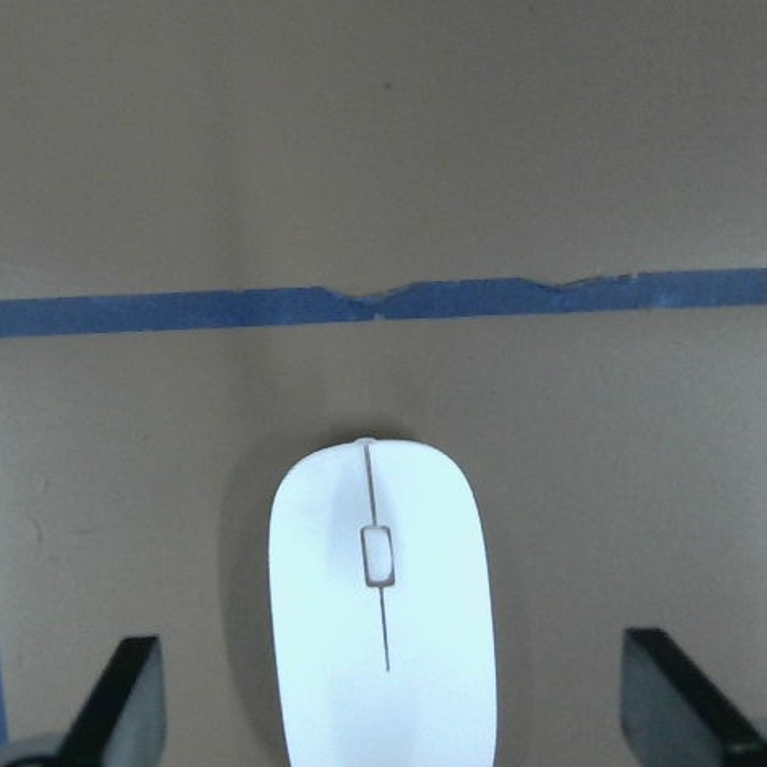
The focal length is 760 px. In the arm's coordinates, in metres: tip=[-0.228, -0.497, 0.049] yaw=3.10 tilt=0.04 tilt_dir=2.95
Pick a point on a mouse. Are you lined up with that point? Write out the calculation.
Mouse: pixel (381, 623)
Where the gripper would land: (373, 586)
Error right in the picture ≈ 0.002 m
Error up in the picture ≈ -0.010 m
Picture right, in the arm's axes = (cos(yaw), sin(yaw)) = (cos(3.10), sin(3.10)) = (-0.999, 0.042)
Picture up, in the arm's axes = (-sin(yaw), cos(yaw)) = (-0.042, -0.999)
Move = error right × picture right + error up × picture up = 0.002 × (-0.999, 0.042) + (-0.010) × (-0.042, -0.999) = (-0.002, 0.010) m
Target = tip + move = (-0.228, -0.497) + (-0.002, 0.010) = (-0.230, -0.487) m
Length of the move = √((-0.002)² + 0.010²) = 0.010 m
Lined up (within 0.02 m)? 0.010 < 0.02, so yes
